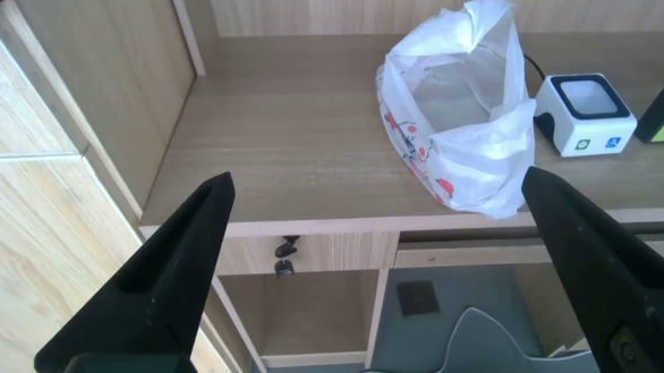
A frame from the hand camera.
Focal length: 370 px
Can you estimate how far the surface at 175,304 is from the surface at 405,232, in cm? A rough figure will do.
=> Straight-line distance, the surface at 405,232 to the surface at 175,304: 45 centimetres.
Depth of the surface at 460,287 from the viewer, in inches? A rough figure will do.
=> The distance between the lens and the surface at 460,287 is 42 inches.
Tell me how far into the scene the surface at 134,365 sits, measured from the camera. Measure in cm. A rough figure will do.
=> Relative to the camera, the surface at 134,365 sits at a depth of 7 centimetres.
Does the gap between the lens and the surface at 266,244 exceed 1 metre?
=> no
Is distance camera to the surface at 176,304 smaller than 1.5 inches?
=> no
